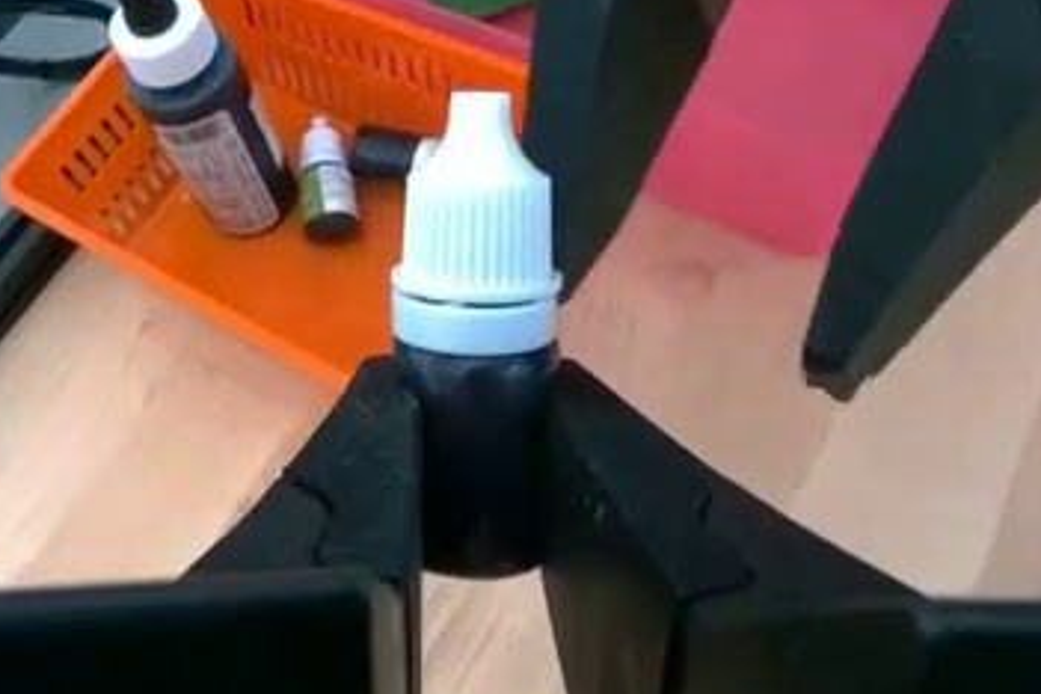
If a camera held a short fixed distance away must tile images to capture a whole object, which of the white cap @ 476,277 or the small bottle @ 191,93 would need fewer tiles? the white cap
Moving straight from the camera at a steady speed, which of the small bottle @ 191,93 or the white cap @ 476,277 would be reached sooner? the white cap
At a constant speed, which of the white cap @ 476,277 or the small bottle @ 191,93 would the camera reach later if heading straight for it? the small bottle
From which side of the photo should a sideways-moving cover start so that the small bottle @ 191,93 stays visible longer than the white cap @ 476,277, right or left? right
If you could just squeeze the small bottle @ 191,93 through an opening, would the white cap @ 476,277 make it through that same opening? yes
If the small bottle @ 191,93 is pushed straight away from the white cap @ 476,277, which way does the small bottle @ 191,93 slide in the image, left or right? left
